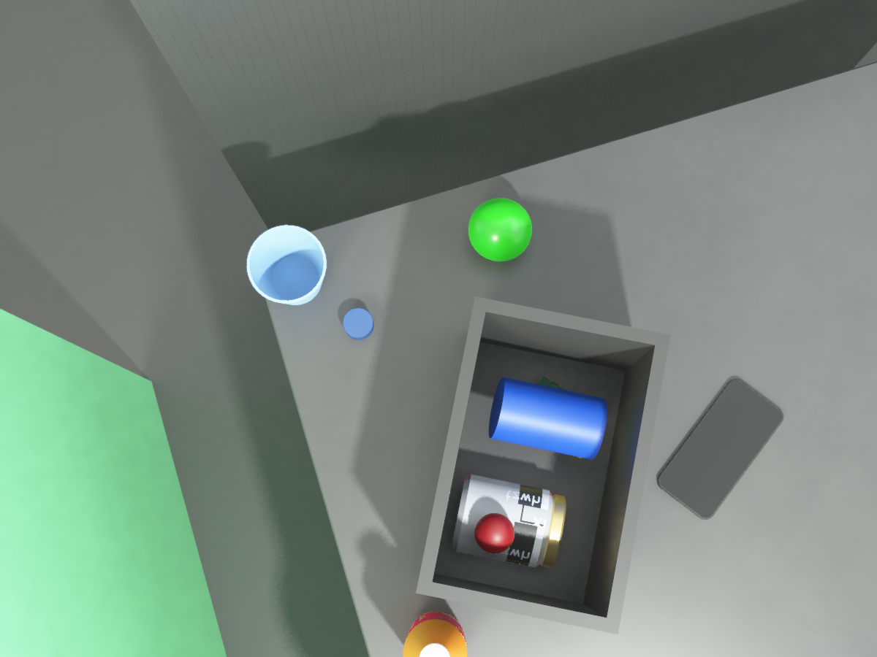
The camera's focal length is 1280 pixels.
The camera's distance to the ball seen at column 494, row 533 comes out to 134 centimeters.
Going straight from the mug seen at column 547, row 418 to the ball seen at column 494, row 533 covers 13 centimeters.
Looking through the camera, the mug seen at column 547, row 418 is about 135 centimeters away.
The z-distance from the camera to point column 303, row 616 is 219 centimeters.
